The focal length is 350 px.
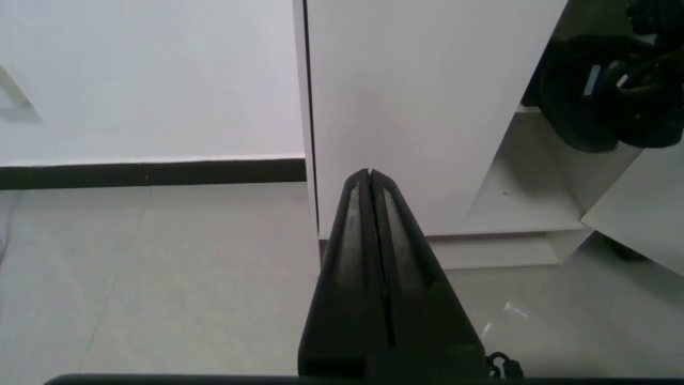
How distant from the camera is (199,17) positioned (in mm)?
489

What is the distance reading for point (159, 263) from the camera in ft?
1.983

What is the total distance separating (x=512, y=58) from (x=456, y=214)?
0.224 metres

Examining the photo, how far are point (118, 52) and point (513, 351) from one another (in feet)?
2.464

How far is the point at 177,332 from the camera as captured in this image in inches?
21.10

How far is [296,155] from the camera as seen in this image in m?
0.679

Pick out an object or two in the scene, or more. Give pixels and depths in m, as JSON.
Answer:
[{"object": "black slippers", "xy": [599, 96], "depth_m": 0.352}]

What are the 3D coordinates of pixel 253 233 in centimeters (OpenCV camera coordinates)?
(-15.9, 6.7, 64.4)

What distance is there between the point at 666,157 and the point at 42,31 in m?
0.831

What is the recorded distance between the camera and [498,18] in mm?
285

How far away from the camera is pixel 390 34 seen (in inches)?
11.37

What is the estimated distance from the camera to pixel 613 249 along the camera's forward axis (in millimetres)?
641

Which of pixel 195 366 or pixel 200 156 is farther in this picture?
pixel 200 156

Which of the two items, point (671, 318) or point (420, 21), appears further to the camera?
point (671, 318)

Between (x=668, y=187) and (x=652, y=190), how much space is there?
0.015 metres

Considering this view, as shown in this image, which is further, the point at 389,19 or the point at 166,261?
the point at 166,261

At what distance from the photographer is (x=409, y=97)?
1.100 feet

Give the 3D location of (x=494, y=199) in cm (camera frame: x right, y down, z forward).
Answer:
(24.4, 0.4, 54.8)
